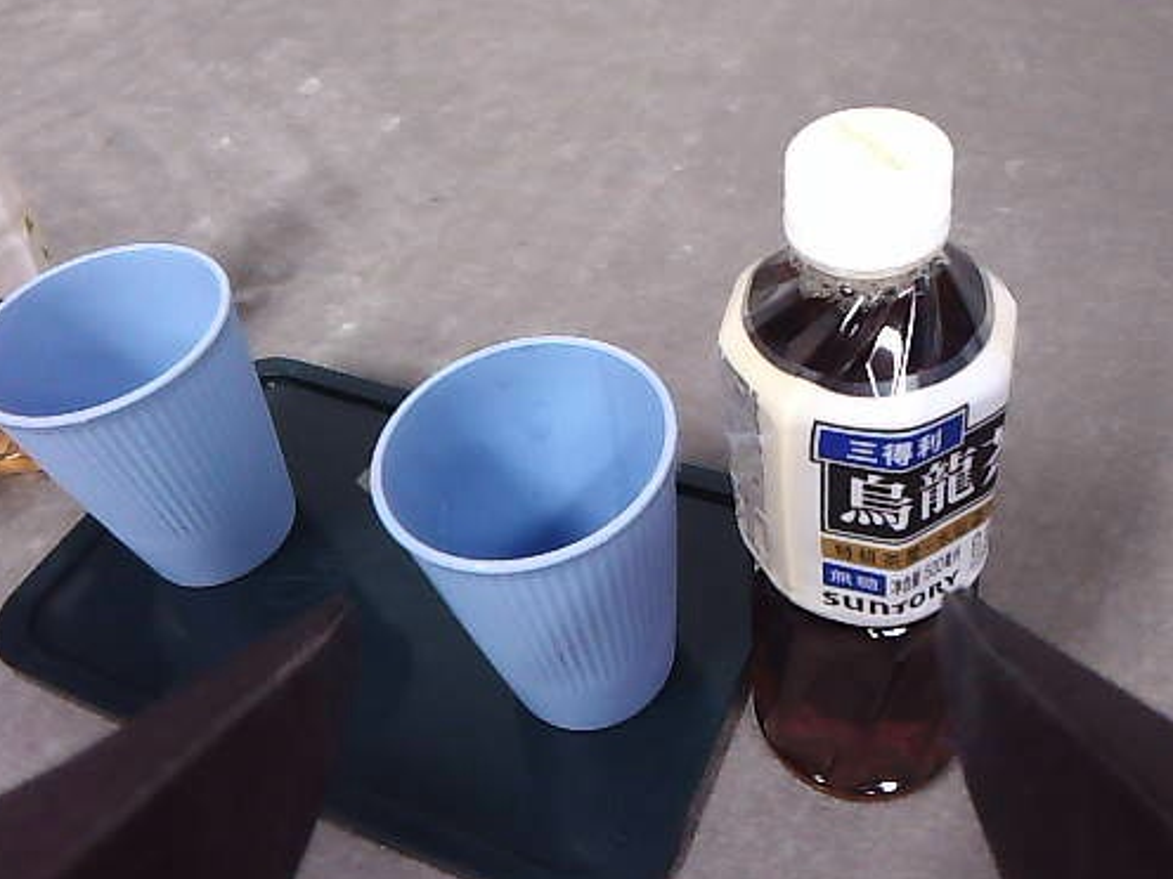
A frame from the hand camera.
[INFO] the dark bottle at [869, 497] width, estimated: 5.6 cm
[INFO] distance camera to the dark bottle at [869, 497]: 21.5 cm
